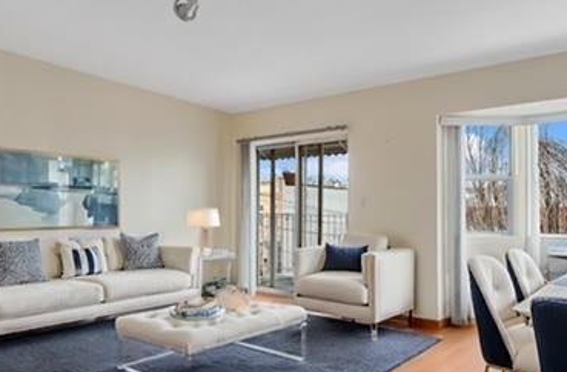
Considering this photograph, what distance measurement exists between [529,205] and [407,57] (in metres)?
1.95

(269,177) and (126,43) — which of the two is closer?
(126,43)

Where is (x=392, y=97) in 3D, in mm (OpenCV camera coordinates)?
(1193, -952, 5006)

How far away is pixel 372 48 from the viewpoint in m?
4.13

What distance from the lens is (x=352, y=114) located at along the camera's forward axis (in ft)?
17.6

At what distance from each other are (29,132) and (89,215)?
1015 mm

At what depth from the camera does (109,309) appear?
4768 mm

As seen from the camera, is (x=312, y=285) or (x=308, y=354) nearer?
(x=308, y=354)

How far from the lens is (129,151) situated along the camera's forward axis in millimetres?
5835

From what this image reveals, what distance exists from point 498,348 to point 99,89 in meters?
4.94

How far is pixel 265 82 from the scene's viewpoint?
212 inches

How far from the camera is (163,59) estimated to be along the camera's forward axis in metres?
4.89

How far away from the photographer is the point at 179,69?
17.1 ft

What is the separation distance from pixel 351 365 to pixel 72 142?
3.78 meters

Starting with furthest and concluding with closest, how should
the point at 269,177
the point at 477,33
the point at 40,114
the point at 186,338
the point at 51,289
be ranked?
the point at 269,177 > the point at 40,114 > the point at 51,289 > the point at 477,33 > the point at 186,338

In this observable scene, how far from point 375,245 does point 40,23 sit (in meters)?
3.57

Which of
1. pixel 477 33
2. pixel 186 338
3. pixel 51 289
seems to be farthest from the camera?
pixel 51 289

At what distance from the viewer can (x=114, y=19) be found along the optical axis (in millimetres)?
3981

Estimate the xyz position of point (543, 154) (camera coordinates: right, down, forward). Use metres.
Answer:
(2.69, -0.33, 4.57)

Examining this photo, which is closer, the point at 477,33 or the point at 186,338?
the point at 186,338

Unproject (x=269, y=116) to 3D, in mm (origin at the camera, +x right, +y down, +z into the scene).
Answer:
(-146, -915, 6330)

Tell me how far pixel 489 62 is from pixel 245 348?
335 cm

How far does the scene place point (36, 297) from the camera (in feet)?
14.0
